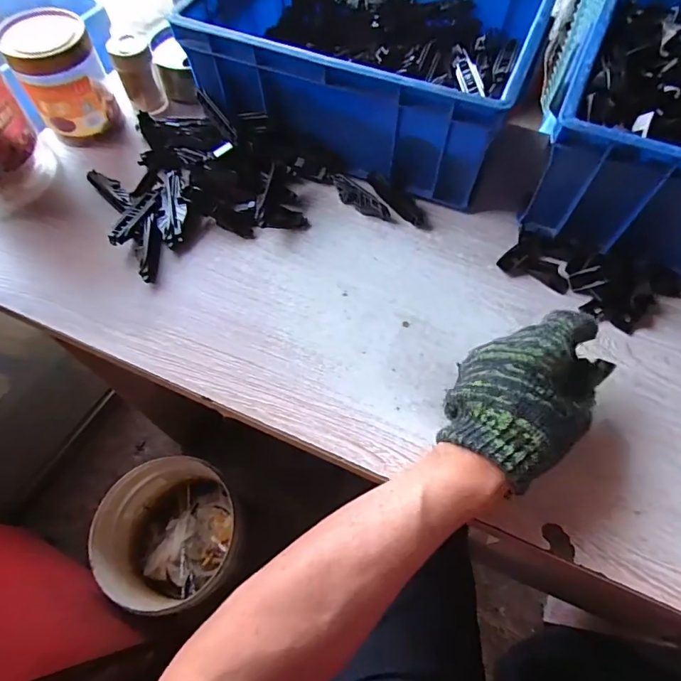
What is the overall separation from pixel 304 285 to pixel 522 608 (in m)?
0.918

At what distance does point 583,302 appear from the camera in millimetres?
419

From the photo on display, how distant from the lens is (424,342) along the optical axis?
16.03 inches

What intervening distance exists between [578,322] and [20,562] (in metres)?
0.906

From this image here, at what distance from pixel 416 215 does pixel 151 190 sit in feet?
0.930

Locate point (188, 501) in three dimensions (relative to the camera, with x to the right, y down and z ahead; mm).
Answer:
(-340, 360, 993)

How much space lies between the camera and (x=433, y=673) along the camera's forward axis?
427mm

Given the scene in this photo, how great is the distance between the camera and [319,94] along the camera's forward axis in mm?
426

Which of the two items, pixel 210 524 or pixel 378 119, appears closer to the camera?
pixel 378 119

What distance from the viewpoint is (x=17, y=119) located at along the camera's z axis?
44.6cm

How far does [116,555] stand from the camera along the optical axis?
840mm

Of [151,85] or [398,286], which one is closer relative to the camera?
[398,286]

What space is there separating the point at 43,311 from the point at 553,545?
0.485 metres

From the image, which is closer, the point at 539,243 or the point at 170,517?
the point at 539,243

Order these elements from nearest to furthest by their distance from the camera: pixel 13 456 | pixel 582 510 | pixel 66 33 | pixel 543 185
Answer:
pixel 582 510
pixel 543 185
pixel 66 33
pixel 13 456

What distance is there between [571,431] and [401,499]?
0.124 m

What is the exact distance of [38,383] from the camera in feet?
4.008

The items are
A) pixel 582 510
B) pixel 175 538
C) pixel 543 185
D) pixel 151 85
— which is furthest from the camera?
pixel 175 538

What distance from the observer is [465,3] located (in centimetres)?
51.8

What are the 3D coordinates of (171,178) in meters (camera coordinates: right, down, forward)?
(-0.177, -0.170, 0.464)

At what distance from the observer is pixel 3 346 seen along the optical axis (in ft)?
3.732

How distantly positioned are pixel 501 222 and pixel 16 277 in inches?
19.93

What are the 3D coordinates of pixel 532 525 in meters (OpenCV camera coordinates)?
(0.145, 0.139, 0.334)
